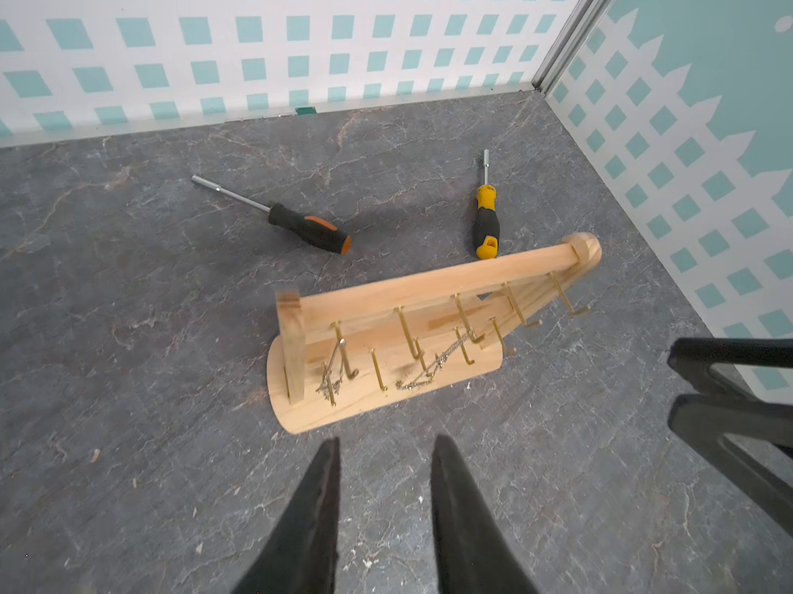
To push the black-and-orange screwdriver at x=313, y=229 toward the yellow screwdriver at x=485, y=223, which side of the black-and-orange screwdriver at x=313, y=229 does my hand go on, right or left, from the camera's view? left
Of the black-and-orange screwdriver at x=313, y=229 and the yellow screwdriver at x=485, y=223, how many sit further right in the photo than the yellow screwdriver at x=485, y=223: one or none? none
